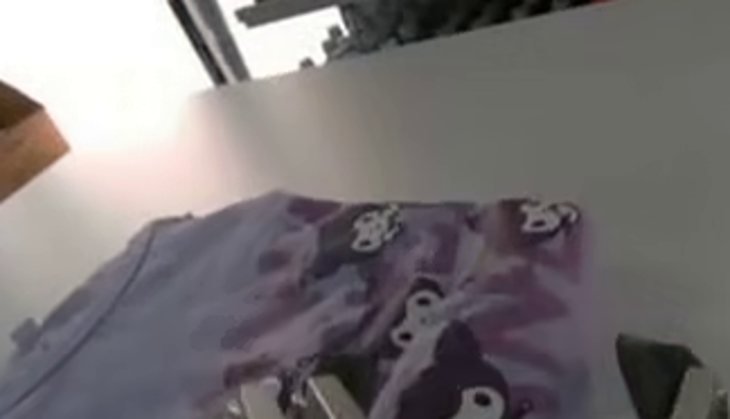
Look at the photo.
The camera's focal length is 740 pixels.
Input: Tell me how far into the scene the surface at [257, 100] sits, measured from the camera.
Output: approx. 0.65 m
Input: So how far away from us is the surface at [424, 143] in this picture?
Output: approx. 0.44 m
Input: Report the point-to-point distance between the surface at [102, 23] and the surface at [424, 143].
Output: approx. 2.22 m
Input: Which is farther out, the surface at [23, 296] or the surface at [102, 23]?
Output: the surface at [102, 23]
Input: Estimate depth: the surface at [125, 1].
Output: approx. 2.32 m
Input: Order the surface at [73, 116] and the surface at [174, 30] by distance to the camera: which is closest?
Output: the surface at [174, 30]
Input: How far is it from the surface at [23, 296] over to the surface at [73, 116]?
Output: approx. 2.43 m
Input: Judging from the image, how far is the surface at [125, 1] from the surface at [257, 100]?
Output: approx. 1.86 m
